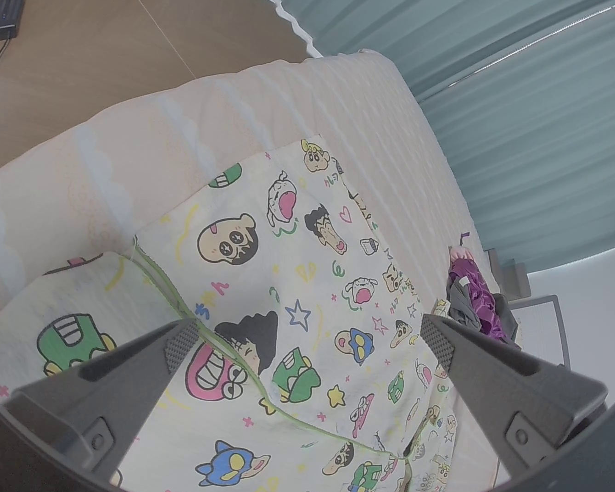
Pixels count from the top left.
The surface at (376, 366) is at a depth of 11 inches.
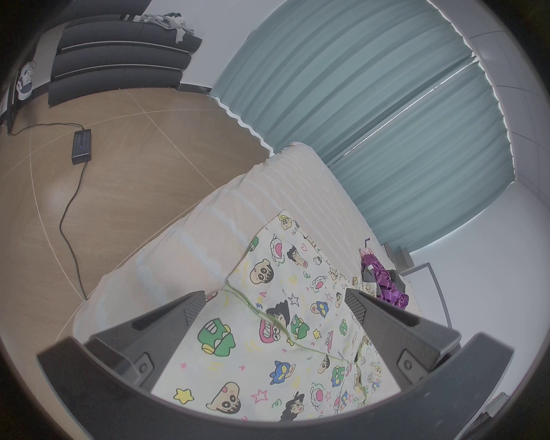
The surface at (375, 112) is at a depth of 41 inches.
